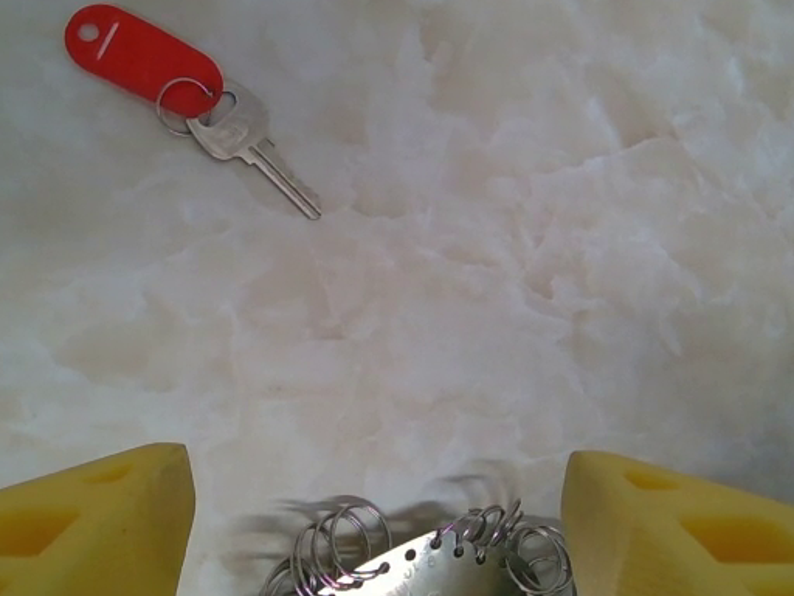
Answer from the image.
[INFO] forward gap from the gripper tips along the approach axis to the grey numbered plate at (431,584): 2.6 in
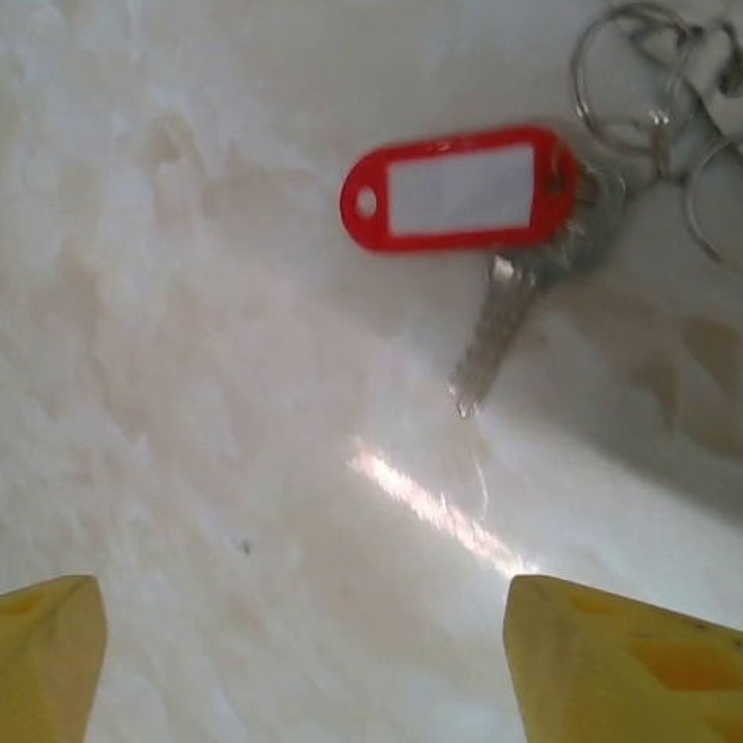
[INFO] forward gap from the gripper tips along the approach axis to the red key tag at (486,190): 2.1 in
